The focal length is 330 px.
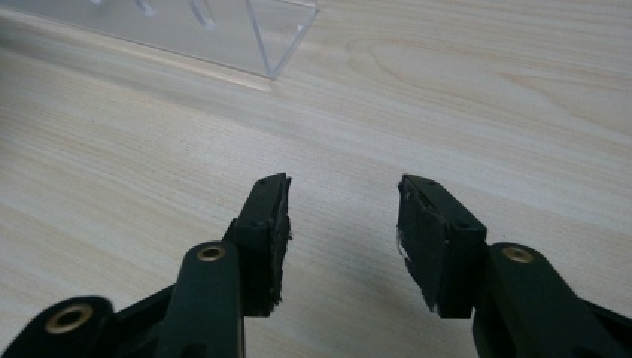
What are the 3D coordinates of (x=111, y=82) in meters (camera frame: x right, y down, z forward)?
(-0.126, -0.059, 0.198)

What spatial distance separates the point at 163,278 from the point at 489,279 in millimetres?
126

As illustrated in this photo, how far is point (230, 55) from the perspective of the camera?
0.195 metres

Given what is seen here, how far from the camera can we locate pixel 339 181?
153 millimetres

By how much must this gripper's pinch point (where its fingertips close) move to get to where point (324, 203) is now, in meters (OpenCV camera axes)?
(-0.005, 0.005, 0.036)

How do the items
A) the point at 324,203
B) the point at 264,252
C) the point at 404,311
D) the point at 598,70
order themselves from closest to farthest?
the point at 264,252 < the point at 404,311 < the point at 324,203 < the point at 598,70

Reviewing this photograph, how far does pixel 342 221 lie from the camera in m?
0.143

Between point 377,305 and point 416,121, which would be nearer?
point 377,305

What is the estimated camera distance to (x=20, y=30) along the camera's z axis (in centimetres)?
23.1

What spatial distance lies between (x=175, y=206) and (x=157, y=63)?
103 mm

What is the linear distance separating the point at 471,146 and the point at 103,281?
17.8cm

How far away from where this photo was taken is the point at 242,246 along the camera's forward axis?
0.240 feet

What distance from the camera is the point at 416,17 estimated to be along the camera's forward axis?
0.201 meters

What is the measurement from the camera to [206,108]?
182 mm

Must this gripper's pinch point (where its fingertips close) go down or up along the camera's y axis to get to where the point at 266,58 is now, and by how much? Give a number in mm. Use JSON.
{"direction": "up", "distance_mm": 67}

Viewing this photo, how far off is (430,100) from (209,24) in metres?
0.148

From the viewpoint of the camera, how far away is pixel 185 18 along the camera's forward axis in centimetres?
21.5

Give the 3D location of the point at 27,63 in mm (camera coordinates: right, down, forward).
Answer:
(-191, -76, 213)

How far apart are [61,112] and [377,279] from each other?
0.659 feet

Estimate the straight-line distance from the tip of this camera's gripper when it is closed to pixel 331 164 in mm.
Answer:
47

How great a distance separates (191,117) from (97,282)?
9.2 centimetres

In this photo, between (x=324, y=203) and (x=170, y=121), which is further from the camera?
(x=170, y=121)

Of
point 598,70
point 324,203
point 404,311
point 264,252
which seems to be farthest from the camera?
point 598,70

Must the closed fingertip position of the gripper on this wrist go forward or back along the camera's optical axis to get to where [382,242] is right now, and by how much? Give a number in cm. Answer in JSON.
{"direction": "forward", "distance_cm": 2.5}

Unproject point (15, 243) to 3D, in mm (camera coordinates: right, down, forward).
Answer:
(-142, 31, 153)

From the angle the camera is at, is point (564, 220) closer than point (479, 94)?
Yes

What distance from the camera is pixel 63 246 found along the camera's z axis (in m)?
0.150
